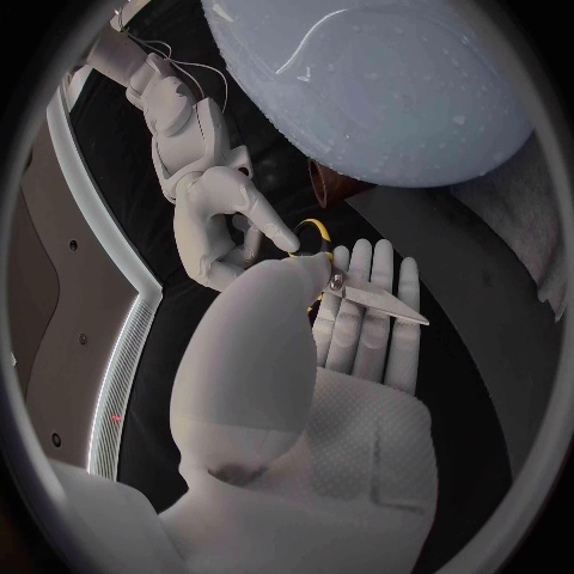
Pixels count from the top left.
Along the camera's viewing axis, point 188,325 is 91 centimetres out.
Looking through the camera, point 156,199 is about 83 centimetres away.
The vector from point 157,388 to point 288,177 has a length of 138 centimetres.
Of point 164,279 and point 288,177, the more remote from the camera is point 164,279.
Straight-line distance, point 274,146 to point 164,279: 126 centimetres.
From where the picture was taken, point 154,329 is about 106 centimetres away.
